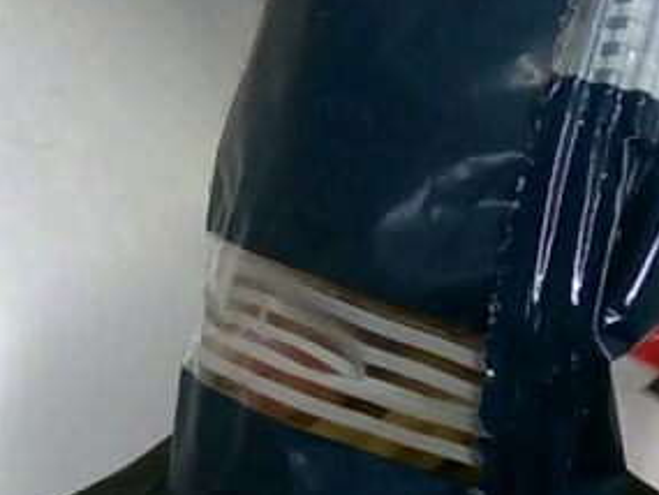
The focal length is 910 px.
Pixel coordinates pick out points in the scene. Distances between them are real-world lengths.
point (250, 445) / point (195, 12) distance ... 313mm
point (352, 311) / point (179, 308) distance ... 269mm
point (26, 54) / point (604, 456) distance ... 311mm
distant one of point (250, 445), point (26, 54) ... point (26, 54)
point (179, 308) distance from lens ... 348mm
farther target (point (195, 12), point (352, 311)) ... point (195, 12)
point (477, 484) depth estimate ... 81mm
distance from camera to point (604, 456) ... 80mm
